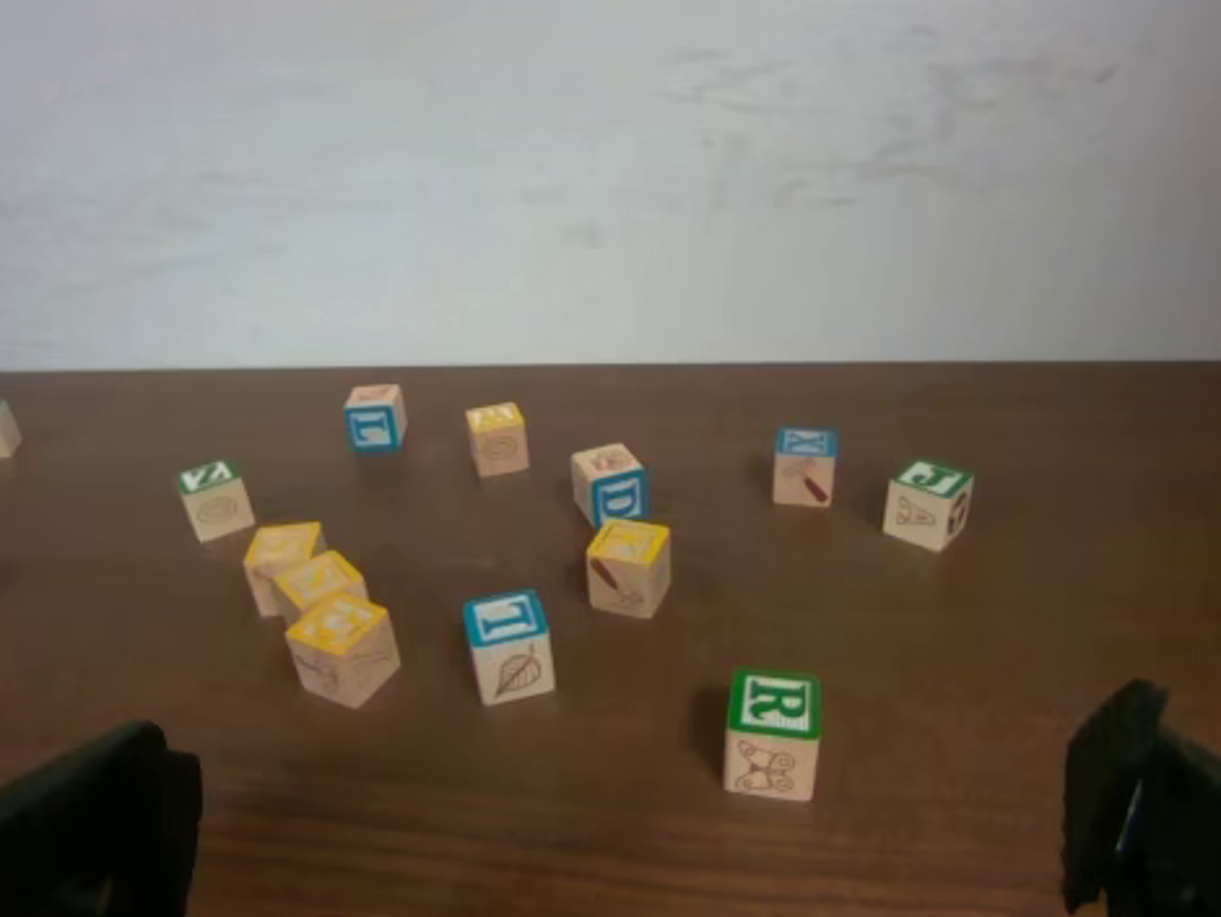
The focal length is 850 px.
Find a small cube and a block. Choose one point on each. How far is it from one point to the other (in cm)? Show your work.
Small cube: at (926, 507), depth ~ 40.0 cm
Block: at (770, 752), depth ~ 28.0 cm
Offset across the image ~ 12.5 cm
Depth offset = 40.0 - 28.0 = 12.0 cm
Distance = sqrt(offset across the image**2 + depth offset**2) = sqrt(12.5**2 + 12.0**2) = 17.3 cm
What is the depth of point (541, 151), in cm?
56.2
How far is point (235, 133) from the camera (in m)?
0.580
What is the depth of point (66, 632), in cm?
39.3
